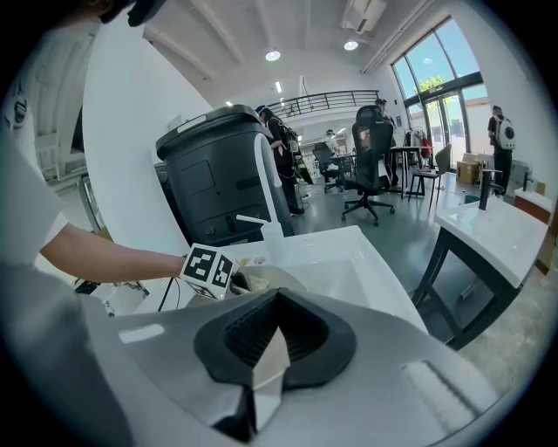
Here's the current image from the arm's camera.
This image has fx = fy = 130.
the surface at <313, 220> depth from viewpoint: 1.7 meters
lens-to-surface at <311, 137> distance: 5.2 meters
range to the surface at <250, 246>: 0.5 meters
